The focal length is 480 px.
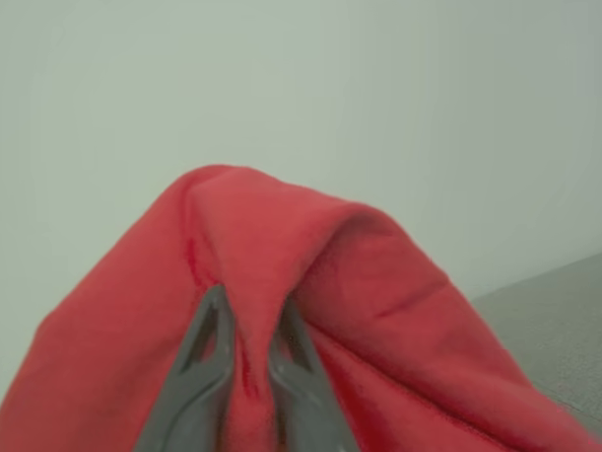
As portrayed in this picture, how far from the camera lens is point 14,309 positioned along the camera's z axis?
48.2 cm

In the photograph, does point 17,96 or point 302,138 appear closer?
point 17,96

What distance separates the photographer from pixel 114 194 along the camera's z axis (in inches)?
20.56

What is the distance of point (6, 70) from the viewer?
1.501 ft

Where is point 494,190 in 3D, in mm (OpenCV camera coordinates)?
(296, -51, 785)

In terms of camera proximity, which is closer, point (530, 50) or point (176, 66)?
point (176, 66)

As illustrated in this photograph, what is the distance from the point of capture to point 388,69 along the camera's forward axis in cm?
66.3

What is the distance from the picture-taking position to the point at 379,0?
2.092ft

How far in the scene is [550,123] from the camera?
805 mm

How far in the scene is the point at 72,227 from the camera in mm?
503

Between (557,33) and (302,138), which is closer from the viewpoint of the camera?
(302,138)

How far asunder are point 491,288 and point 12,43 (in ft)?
2.470

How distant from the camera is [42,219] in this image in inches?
19.21

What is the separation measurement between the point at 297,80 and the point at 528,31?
1.228ft

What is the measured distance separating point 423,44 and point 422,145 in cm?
13.0

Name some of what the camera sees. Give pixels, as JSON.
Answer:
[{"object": "red cloth", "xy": [398, 372]}]

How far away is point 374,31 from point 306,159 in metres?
0.180

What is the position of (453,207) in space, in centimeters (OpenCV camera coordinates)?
(22.8, -2.5, 75.5)
